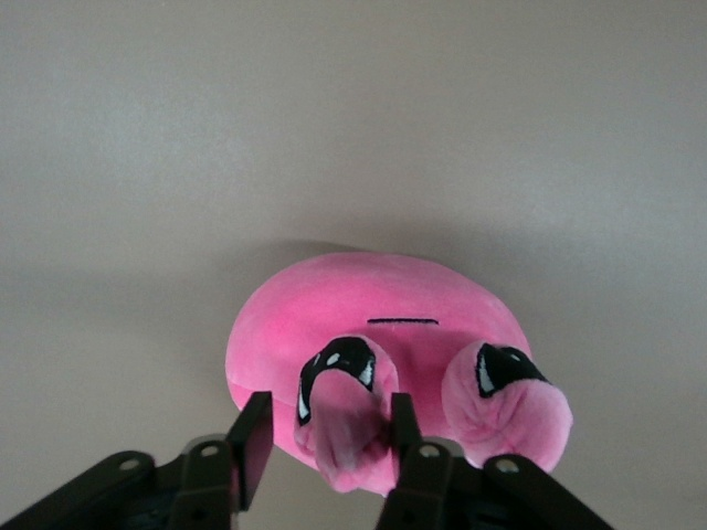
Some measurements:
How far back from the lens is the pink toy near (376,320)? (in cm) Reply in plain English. The depth is 20.8 centimeters.
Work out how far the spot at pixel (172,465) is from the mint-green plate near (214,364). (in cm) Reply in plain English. I can't spot any mint-green plate.
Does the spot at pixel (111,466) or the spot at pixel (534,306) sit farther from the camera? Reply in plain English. The spot at pixel (534,306) sits farther back.
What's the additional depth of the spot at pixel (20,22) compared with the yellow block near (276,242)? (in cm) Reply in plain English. This image doesn't seem to have a yellow block in it.
